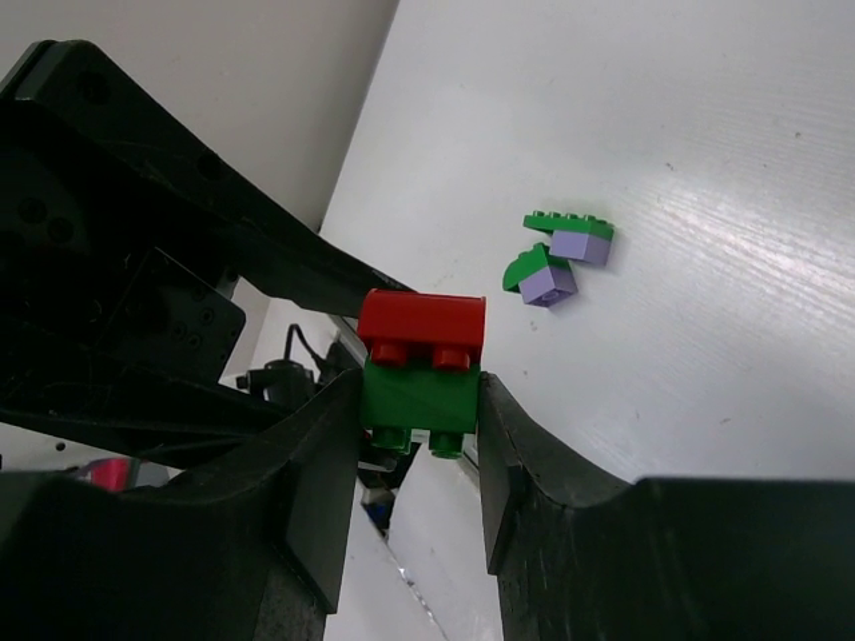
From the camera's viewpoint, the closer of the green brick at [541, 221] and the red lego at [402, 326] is the red lego.
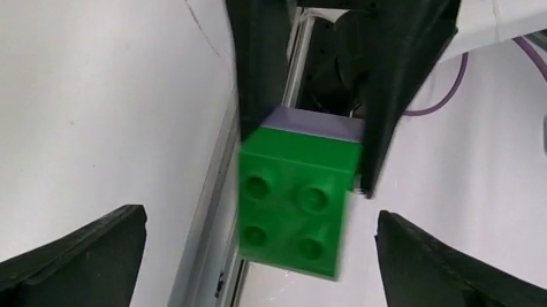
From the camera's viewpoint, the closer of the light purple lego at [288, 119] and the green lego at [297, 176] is the green lego.
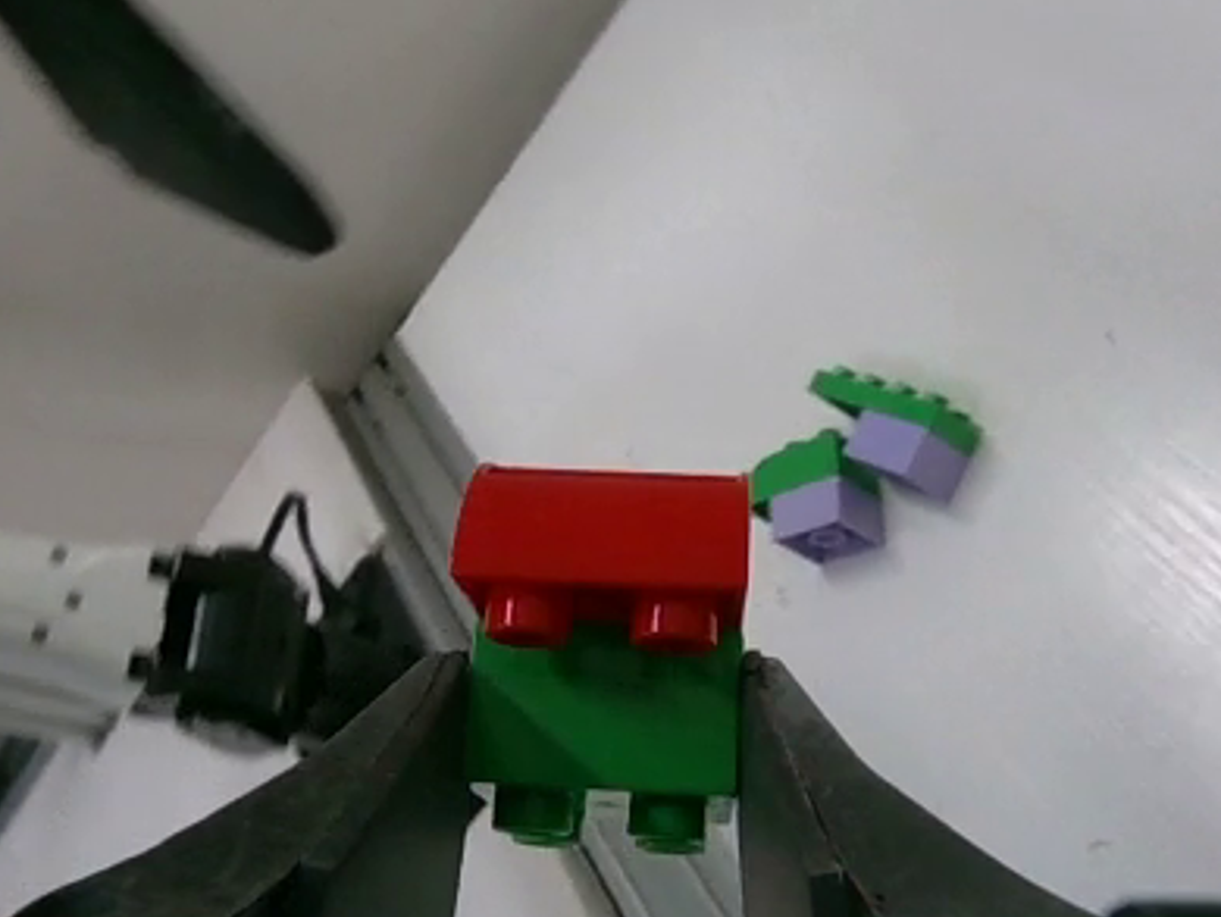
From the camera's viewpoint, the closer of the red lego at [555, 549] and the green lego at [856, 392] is the red lego.
